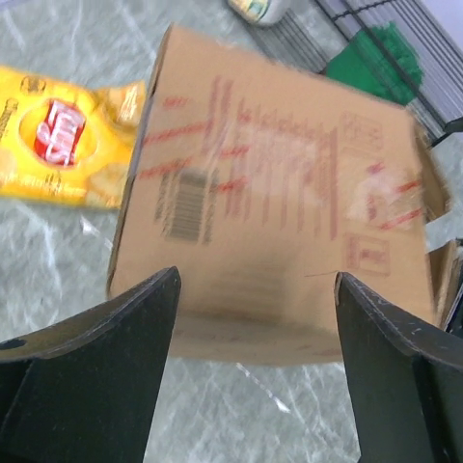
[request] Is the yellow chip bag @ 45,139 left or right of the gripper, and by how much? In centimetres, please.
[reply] Left by 24.3 cm
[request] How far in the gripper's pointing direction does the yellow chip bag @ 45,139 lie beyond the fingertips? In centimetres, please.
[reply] 25.4 cm
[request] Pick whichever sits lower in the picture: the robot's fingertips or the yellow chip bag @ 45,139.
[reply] The robot's fingertips
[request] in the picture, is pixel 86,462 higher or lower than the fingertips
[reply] Lower
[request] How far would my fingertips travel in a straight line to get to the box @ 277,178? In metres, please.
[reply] 0.083 m
